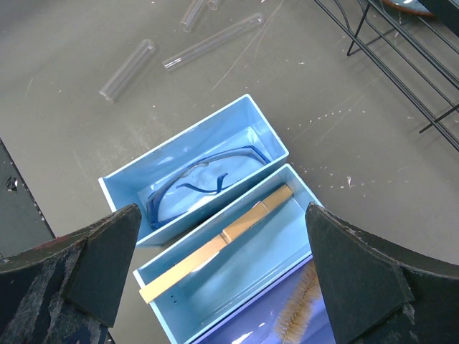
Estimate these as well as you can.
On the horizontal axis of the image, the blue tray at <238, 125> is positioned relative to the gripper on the right.
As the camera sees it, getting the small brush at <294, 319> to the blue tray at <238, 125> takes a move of 4.6 centimetres left, 18.1 centimetres up and 7.6 centimetres forward.
